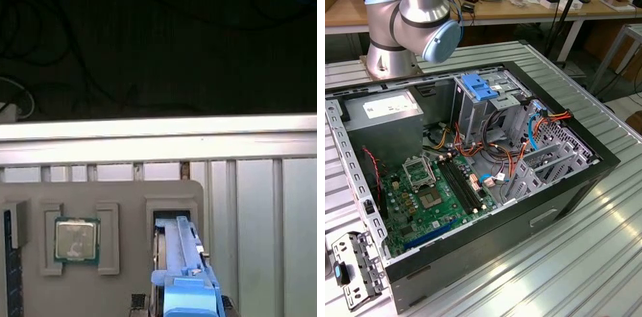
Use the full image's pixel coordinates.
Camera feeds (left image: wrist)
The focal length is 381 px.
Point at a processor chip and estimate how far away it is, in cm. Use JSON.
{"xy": [75, 241], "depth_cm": 31.0}
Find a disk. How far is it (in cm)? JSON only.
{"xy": [177, 239], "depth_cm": 20.3}
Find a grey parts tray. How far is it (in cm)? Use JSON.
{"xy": [128, 196], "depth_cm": 32.1}
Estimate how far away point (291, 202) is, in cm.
33.1
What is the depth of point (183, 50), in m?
1.144
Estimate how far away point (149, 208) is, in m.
0.303
